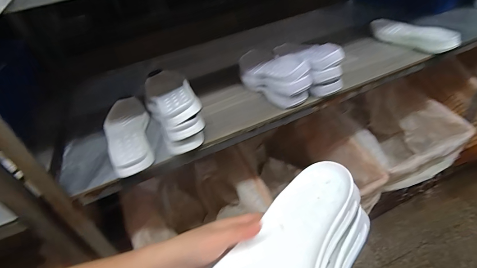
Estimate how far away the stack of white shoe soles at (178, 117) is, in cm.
71.1
